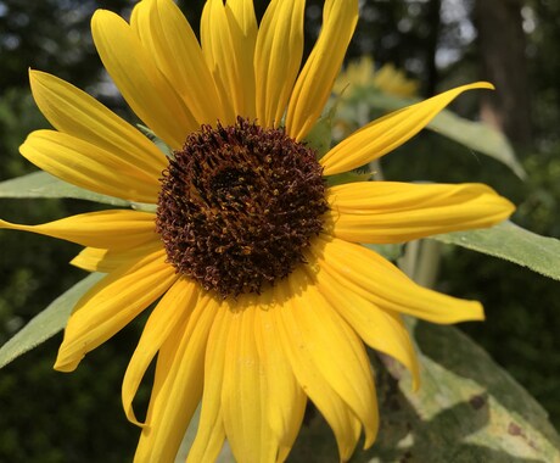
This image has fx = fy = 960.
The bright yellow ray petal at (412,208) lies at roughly 24.9 cm from the camera.
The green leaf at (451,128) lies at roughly 40.0 cm from the camera.
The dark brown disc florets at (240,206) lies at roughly 28.8 cm from the camera.
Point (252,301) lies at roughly 28.2 cm from the camera.
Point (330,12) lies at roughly 26.7 cm from the camera.
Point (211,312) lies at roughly 28.1 cm from the camera.
